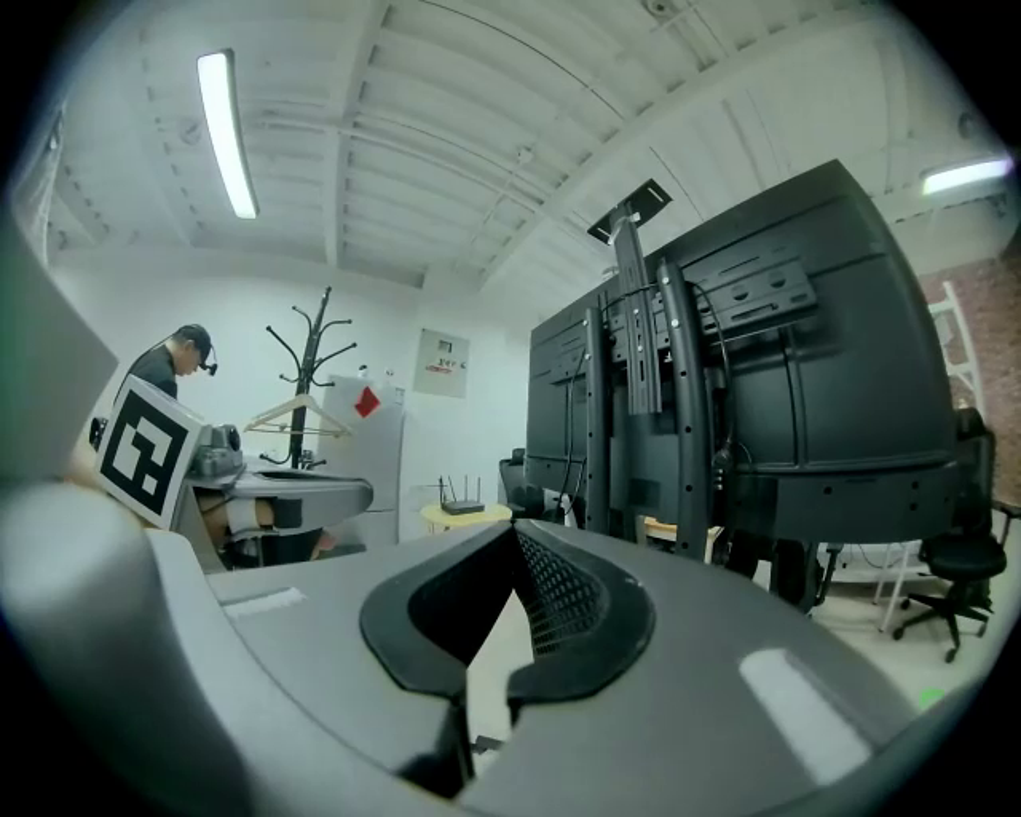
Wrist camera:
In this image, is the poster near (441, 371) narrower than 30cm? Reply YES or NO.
NO
